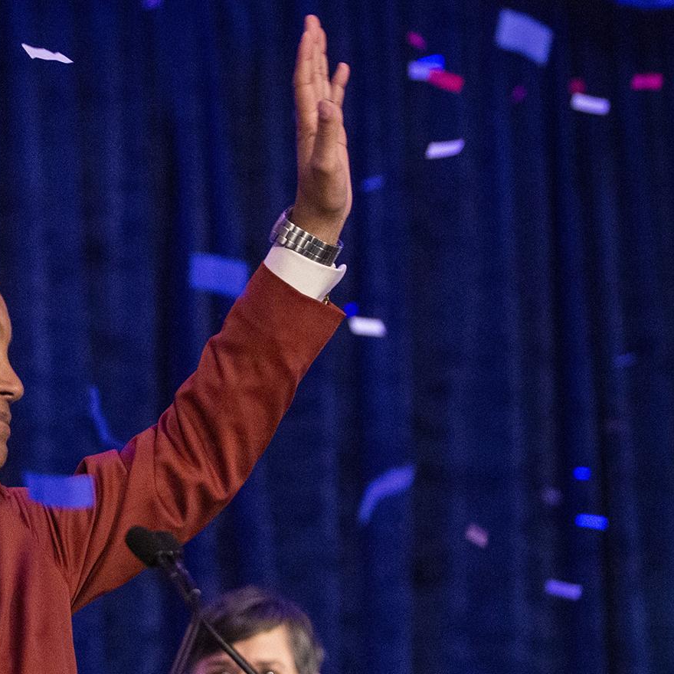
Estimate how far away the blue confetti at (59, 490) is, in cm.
361.7
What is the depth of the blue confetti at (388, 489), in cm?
634.0
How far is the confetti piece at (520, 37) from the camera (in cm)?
704.7
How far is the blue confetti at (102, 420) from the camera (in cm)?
596.1
